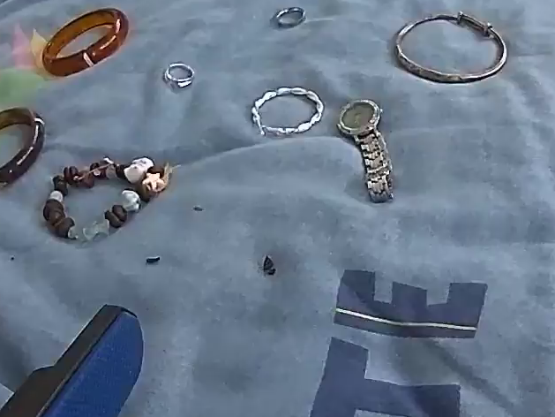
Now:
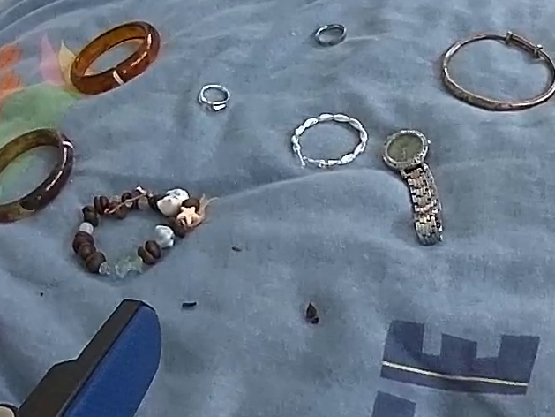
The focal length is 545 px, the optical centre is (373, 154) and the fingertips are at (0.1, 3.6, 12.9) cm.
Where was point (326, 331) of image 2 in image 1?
[282, 282]
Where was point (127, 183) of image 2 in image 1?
[95, 154]
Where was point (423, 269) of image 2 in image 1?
[373, 223]
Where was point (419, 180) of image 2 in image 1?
[371, 145]
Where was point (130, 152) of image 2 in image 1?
[98, 127]
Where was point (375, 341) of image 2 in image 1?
[328, 290]
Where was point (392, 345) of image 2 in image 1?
[344, 293]
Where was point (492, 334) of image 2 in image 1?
[441, 282]
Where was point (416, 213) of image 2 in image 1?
[368, 174]
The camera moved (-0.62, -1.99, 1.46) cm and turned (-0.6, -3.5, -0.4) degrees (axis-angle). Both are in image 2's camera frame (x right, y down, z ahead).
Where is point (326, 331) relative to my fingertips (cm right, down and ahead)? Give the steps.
In image 1: (282, 282)
Lens distortion: small
Without the rotation = (282, 282) rotated by (0.6, 3.5, 0.4) degrees = (315, 274)
Parallax in y = 274 - 331 = -57 px
Pixels from centre = 274 - 154 = 120 px
Depth = (focal length * move down - pixels from centre * move ahead) / parallax = (545 * (-1.99) - 120 * 1.46) / (-57) = (-1084.55 - 175.2) / (-57) = -1259.75 / (-57) = 22.1 cm
Right of the camera: about -2.0 cm
Down from the camera: about 7.5 cm
From the fingertips = (right, down, depth) - fingertips = (-2.0, 7.5, 22.1) - (0.1, 3.6, 12.9) = (-2.1, 3.9, 9.2) cm
If I closed now, would that point be between the fingertips? no
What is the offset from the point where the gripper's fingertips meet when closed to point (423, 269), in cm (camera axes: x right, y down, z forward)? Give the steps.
In image 1: (373, 223)
Lens distortion: small
Without the rotation = (373, 223) rotated by (0.6, 3.5, 0.4) degrees = (406, 217)
Parallax in y = 217 - 269 = -52 px
Pixels from centre = 217 - 154 = 63 px
Depth = (focal length * move down - pixels from centre * move ahead) / parallax = (545 * (-1.99) - 63 * 1.46) / (-52) = (-1084.55 - 91.98) / (-52) = -1176.53 / (-52) = 22.6 cm
Right of the camera = (x - centre x) * depth / focal length = (423 - 373) * 22.6 / 545 = 2.1 cm
Down from the camera = (y - centre y) * depth / focal length = (269 - 154) * 22.6 / 545 = 4.8 cm
From the fingertips = (right, down, depth) - fingertips = (2.1, 4.8, 22.6) - (0.1, 3.6, 12.9) = (2.0, 1.2, 9.7) cm
If I closed now, would that point be between the fingertips? no
